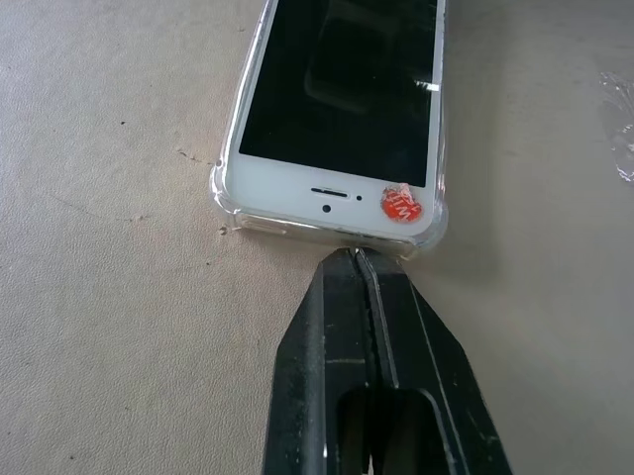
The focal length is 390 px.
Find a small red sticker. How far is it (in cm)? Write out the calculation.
Position in the image: (401, 205)
Opposite edges: (387, 187), (411, 222)
Apparent size = √((411 − 387)² + (222 − 187)²) = 42 px
True size ≈ 1.1 cm
Distance = focal length × true size ÷ apparent size = 390 × 1.1 ÷ 42 = 10.2 cm
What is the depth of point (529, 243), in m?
0.108
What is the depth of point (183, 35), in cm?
12.8
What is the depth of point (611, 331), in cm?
9.9
